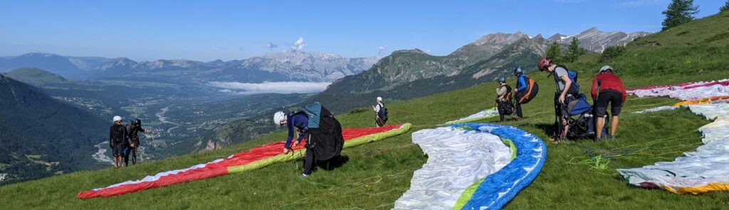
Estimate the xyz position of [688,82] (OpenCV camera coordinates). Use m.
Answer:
(25.78, -1.81, 34.53)

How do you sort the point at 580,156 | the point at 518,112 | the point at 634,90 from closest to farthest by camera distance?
the point at 580,156 < the point at 518,112 < the point at 634,90

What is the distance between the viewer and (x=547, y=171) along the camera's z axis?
38.2ft

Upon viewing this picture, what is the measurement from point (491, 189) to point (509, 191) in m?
0.47

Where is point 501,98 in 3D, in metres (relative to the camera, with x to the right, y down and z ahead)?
(7.82, -0.37, 24.80)

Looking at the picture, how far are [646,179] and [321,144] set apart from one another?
917cm

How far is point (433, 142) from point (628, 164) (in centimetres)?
765

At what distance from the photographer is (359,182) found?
1336cm

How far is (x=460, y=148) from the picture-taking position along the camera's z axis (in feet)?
54.0

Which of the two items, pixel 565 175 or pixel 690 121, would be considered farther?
pixel 690 121

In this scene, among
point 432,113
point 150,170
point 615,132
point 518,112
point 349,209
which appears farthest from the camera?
point 432,113

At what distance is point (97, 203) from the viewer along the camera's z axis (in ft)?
46.8

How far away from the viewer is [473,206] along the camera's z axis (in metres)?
9.27

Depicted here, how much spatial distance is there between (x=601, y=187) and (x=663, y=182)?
3.97 ft

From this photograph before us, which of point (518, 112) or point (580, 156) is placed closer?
point (580, 156)

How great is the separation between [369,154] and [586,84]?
1417 inches

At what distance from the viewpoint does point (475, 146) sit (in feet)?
52.3

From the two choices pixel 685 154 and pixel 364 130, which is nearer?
pixel 685 154

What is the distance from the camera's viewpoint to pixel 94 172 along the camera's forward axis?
2034 centimetres

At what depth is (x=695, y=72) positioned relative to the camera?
38.5 meters

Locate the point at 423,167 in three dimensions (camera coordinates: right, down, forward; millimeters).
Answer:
(1886, 2011, 13945)

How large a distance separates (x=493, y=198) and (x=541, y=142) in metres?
5.77

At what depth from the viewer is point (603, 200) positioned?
9109 mm
